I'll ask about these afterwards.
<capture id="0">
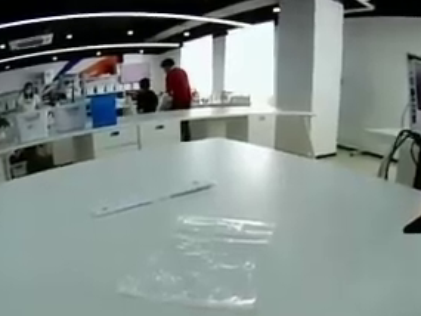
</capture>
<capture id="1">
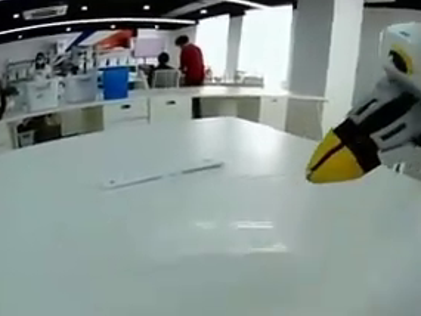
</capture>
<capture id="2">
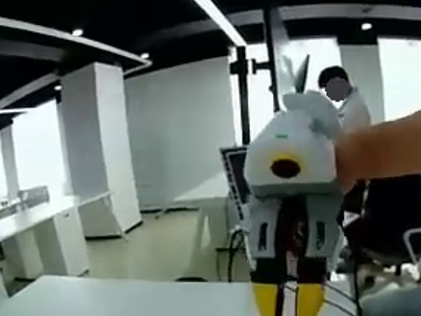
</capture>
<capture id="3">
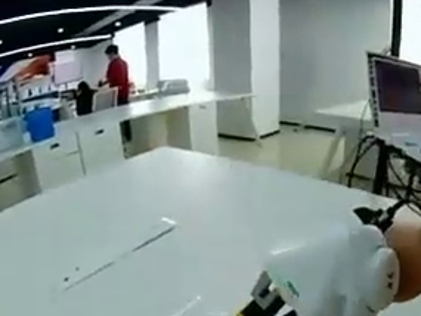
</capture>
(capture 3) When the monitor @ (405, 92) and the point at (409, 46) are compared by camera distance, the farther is the point at (409, 46).
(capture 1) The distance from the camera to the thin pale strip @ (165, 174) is 675 millimeters.
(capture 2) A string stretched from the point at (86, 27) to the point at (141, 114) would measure 2082 millimeters.
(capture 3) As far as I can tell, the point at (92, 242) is 646 millimeters from the camera.
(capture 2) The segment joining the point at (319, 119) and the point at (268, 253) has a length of 120 millimeters.
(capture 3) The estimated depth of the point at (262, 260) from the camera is 531 millimeters.
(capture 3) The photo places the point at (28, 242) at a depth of 674 millimeters.
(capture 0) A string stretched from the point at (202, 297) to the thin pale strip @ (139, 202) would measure 360 millimeters.
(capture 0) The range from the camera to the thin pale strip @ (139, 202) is 658 millimeters.
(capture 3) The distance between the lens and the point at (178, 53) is 5926 millimeters.
